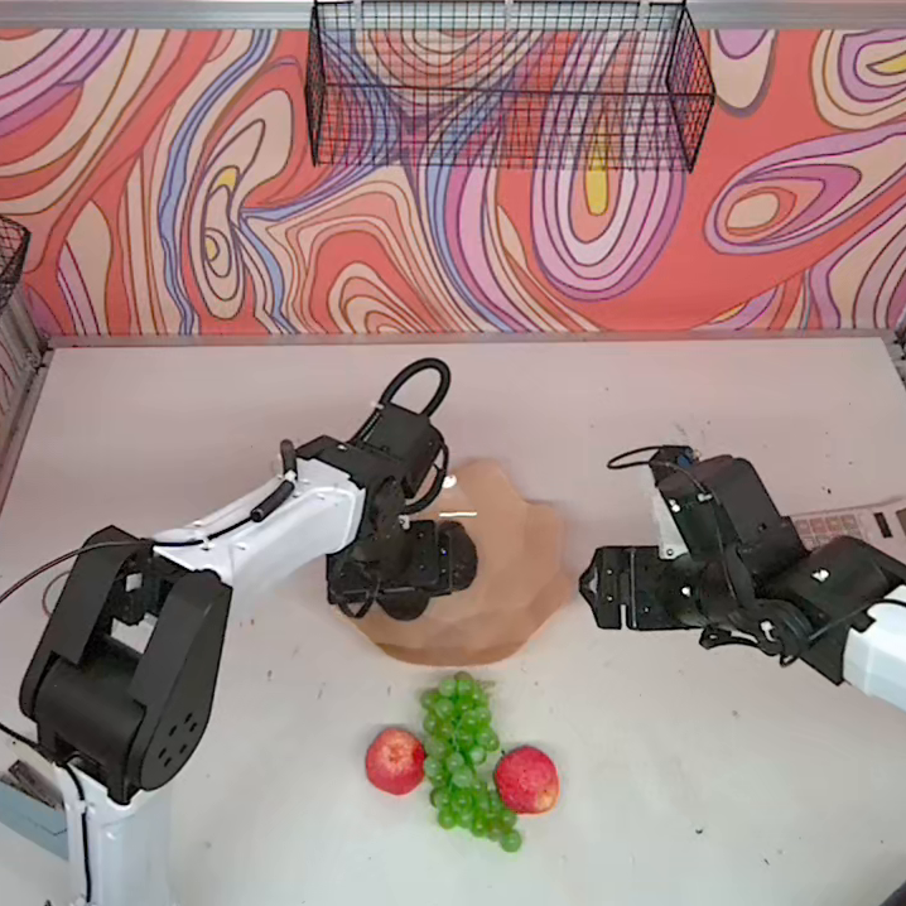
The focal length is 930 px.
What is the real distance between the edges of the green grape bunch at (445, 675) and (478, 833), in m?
0.139
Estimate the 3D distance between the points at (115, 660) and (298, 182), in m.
0.713
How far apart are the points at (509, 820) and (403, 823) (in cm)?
9.6
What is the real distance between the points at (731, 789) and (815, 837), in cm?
8.0
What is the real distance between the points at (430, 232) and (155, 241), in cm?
34.4
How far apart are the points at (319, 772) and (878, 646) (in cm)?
53.4
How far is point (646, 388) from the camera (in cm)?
120.0
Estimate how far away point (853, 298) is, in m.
1.256
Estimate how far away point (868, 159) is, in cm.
107.9
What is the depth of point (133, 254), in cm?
116.9
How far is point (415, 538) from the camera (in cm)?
87.2
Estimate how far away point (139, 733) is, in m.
0.502
